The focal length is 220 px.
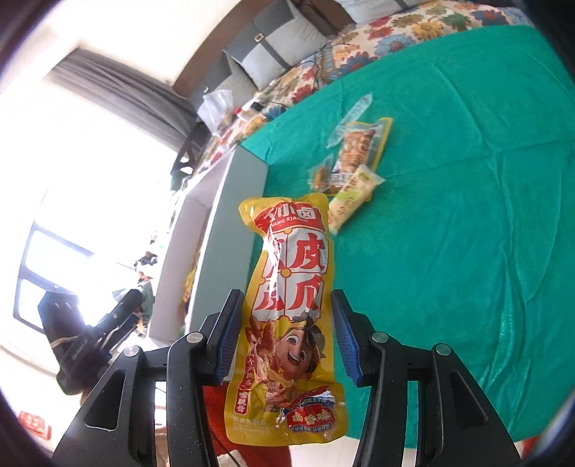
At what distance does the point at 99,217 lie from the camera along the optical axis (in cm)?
140.9

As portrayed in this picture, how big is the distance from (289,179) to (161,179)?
1.722m

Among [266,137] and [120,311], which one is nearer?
[120,311]

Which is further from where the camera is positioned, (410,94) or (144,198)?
(144,198)

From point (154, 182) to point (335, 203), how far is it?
1890 millimetres

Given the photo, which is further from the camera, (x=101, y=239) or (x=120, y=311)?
(x=101, y=239)

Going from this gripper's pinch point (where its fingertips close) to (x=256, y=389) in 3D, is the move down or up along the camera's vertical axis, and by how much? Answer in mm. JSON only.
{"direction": "down", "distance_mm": 31}

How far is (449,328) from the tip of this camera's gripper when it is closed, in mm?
172

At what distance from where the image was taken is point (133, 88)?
48.81 inches

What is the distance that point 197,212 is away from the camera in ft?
2.265

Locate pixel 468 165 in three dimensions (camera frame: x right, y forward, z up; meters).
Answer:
(0.225, 0.191, 0.090)

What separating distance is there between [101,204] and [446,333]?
2.165 metres

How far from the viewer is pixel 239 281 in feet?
1.309

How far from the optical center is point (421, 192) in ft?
0.770

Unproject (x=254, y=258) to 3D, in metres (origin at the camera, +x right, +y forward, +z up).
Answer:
(-0.058, 0.430, -0.040)

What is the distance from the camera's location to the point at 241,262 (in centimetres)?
41.4

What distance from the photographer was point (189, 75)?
50.07 inches

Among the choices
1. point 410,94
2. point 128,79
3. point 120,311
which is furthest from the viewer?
point 128,79

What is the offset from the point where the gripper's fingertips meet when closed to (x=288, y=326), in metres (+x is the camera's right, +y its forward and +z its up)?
(0.001, -0.035, -0.003)

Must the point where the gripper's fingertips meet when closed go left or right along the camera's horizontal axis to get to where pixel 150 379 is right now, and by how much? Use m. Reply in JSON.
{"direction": "left", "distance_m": 0.050}

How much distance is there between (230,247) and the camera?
1.327 feet

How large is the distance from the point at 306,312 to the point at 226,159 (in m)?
0.495

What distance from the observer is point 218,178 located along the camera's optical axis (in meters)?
0.576

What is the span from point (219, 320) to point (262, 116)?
1.077m

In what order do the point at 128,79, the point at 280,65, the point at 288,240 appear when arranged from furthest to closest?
the point at 128,79, the point at 280,65, the point at 288,240

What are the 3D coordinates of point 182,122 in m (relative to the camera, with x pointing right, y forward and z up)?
(-0.903, 1.621, 1.027)

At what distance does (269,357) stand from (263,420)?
0.031 m
